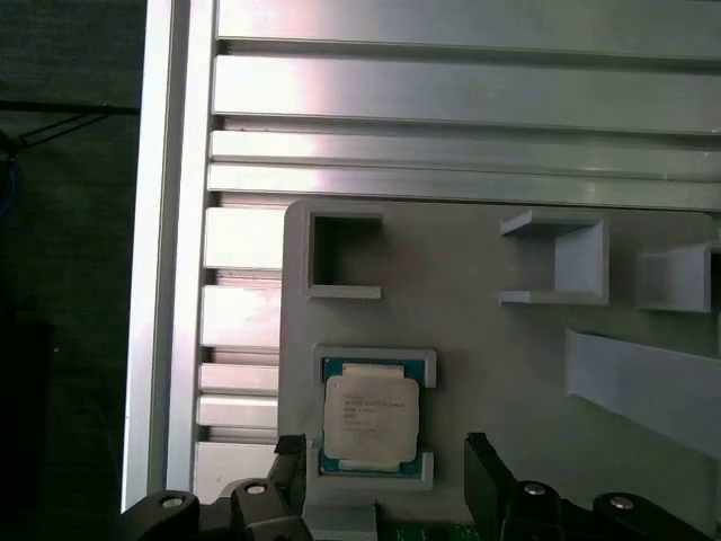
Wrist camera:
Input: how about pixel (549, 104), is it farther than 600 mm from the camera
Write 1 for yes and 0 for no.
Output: 0
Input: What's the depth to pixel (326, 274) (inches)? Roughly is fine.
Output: 9 in
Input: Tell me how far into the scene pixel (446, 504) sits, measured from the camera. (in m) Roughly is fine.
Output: 0.22 m
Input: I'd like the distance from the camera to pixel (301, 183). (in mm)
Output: 230 mm
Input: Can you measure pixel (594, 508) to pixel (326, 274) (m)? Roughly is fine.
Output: 0.15 m
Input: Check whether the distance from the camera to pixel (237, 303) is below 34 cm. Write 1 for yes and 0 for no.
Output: 1
